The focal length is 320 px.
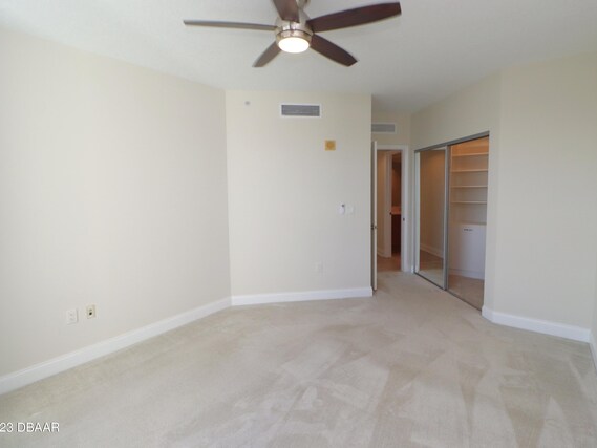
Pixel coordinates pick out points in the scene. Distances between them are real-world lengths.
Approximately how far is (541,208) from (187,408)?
134 inches

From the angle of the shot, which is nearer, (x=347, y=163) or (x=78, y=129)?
(x=78, y=129)

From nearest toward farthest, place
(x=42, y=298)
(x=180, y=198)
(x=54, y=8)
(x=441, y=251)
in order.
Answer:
1. (x=54, y=8)
2. (x=42, y=298)
3. (x=180, y=198)
4. (x=441, y=251)

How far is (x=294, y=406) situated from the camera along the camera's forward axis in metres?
2.07

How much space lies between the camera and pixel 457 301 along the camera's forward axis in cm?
391

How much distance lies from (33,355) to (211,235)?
5.94 ft

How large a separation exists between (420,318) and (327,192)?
71.0 inches

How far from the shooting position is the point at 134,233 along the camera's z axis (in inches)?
120

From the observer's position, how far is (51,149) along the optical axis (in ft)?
8.27

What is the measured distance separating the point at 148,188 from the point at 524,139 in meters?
3.63

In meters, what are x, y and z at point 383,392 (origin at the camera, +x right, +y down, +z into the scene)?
(0.58, 1.15, 2.17)

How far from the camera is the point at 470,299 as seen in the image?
3.93m

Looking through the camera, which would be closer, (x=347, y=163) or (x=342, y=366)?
(x=342, y=366)

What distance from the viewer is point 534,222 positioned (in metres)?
2.98

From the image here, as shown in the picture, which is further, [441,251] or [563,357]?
[441,251]

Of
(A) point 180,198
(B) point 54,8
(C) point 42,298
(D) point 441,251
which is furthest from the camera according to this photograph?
(D) point 441,251

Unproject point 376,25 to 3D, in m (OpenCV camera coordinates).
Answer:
(0.56, -1.43, 2.28)

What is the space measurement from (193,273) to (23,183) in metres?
1.68

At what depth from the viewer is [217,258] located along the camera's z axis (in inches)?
151

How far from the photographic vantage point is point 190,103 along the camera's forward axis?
135 inches

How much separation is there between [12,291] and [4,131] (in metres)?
1.12

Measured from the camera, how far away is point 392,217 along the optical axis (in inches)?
263

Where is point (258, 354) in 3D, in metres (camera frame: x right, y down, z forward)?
(-0.34, 1.12, 2.77)
